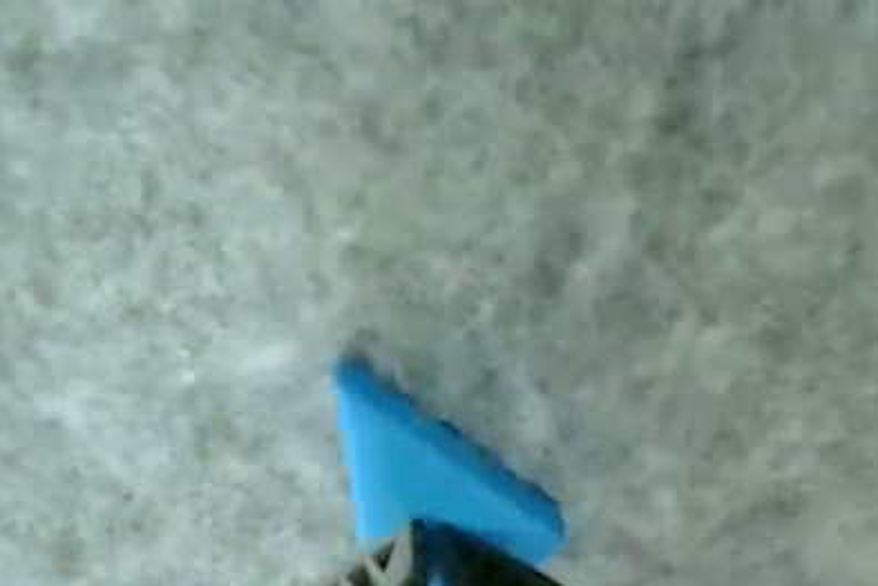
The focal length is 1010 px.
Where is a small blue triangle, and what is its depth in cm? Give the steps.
Pixel: (427, 461)
Endpoints: (387, 537), (463, 434)
Apparent size = √((463 − 387)² + (537 − 434)²) = 128 px
Real size ≈ 1.5 cm
Distance from the camera = focal length × real size / apparent size = 1010 × 1.5 / 128 = 11.8 cm
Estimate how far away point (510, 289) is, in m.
0.103
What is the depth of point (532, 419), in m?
0.113
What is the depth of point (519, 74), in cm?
9.1
